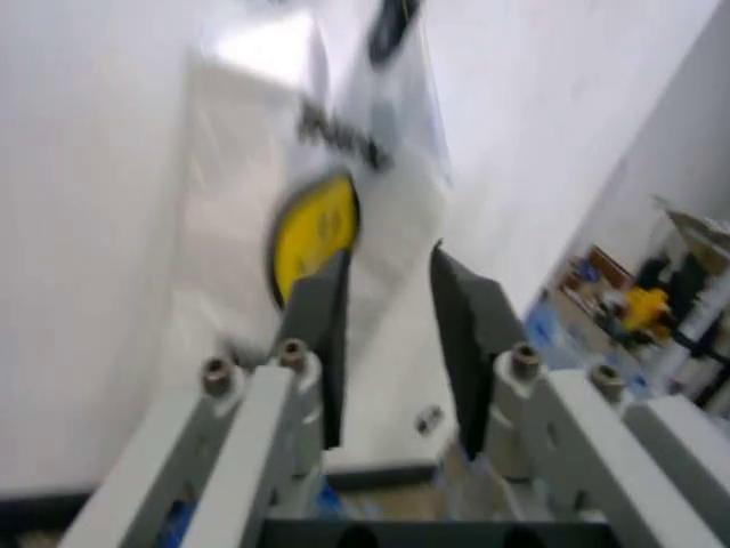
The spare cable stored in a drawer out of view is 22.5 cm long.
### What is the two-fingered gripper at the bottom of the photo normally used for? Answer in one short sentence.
It is used to grasp and hold objects.

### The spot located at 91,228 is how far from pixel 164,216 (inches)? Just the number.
2.4

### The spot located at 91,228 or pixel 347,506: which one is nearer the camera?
spot located at 91,228

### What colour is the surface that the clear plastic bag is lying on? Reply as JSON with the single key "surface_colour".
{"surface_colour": "white"}

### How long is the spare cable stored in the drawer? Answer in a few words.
22.5 cm

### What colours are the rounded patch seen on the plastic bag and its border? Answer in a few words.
Yellow with a black border

